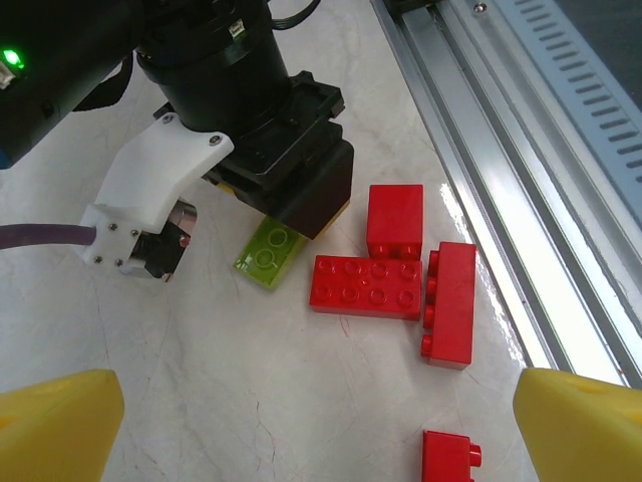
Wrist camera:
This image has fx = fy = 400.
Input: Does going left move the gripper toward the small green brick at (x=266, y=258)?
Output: Yes.
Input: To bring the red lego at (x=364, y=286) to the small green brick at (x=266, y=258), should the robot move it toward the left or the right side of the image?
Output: Left.
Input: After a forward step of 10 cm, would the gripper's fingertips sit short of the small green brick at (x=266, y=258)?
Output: Yes.
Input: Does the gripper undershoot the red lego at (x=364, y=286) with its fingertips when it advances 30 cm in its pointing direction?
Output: No.
